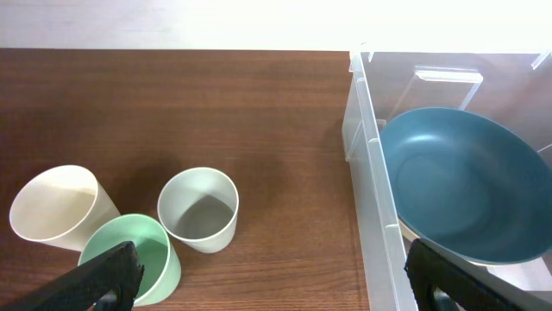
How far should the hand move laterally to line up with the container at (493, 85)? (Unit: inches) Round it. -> 12 inches to the right
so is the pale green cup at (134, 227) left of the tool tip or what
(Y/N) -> Y
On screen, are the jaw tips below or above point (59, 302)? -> above
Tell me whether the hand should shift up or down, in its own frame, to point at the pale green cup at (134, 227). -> down
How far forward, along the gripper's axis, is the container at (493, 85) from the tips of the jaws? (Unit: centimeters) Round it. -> 31 centimeters
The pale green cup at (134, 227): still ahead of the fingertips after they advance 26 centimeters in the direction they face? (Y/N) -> N
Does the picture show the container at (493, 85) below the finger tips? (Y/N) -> N
